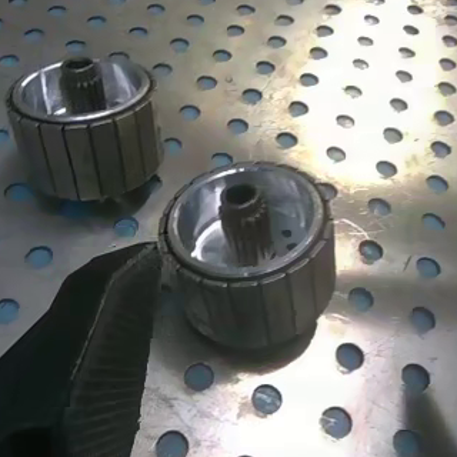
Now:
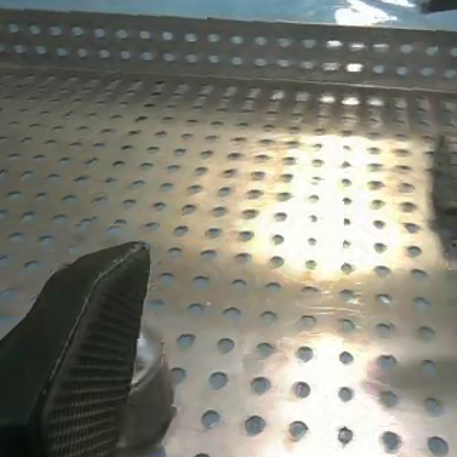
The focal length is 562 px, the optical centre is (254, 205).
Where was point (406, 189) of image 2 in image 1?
out of view
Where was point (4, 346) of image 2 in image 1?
on the gripper
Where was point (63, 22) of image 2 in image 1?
out of view
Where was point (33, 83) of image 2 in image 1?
out of view
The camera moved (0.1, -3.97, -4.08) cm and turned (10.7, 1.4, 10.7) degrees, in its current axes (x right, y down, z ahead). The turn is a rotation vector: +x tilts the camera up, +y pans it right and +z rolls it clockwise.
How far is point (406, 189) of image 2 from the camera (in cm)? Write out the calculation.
Match in image 1: out of view, so can't triangulate
Depth by eye ≈ 26.7 cm
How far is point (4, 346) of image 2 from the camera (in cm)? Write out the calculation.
Match in image 1: it moves with the camera, so can't triangulate
Depth by eye ≈ 6.8 cm
